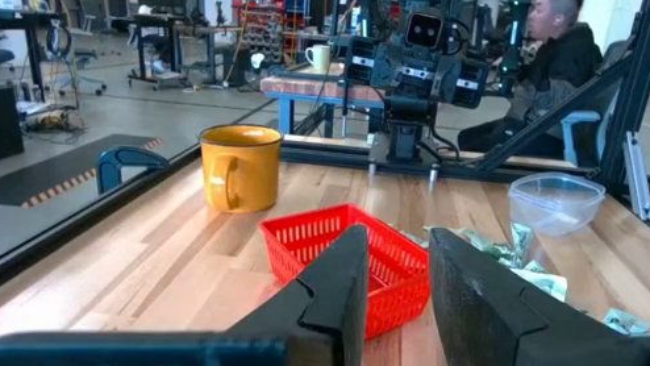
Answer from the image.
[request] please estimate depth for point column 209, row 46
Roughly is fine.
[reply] The camera is 451 centimetres from point column 209, row 46.
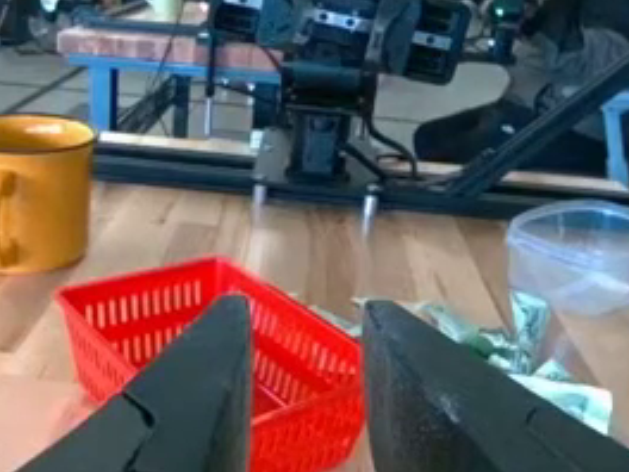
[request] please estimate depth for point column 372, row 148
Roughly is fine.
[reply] The camera is 81 centimetres from point column 372, row 148.
